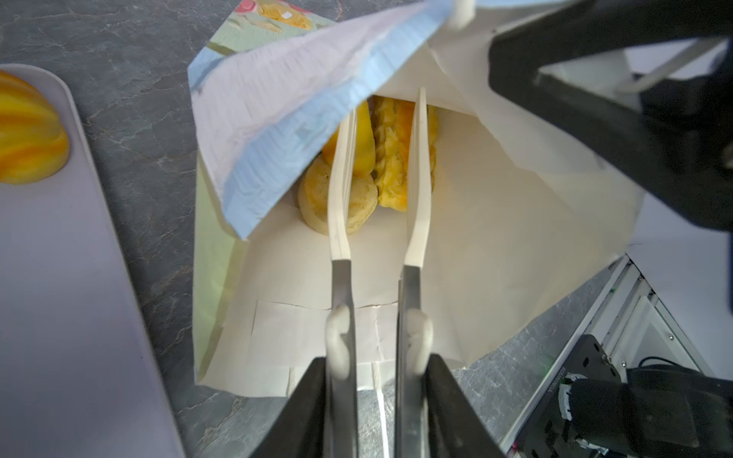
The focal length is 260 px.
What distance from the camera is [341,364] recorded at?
78mm

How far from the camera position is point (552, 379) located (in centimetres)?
32.4

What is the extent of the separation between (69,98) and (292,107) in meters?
0.307

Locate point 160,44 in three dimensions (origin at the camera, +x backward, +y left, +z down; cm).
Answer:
(-29.2, 24.0, -19.2)

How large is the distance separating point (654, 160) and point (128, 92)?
0.391 meters

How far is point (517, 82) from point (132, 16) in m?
0.421

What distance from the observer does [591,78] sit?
0.249 ft

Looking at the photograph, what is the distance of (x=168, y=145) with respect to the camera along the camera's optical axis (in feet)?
0.844

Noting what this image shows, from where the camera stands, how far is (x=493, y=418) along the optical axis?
278 mm

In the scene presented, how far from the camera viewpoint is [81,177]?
21.8 cm

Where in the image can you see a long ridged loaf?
(390, 166)

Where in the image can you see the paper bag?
(495, 258)

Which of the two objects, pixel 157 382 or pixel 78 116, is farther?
pixel 78 116

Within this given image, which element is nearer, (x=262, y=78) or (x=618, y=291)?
(x=262, y=78)

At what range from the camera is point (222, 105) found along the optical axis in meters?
0.084

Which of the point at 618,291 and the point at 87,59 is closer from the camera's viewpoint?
the point at 87,59

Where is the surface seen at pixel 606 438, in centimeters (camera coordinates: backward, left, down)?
(-26.5, -24.2, 20.6)

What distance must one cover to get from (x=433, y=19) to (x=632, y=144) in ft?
0.213

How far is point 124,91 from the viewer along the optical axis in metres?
0.260
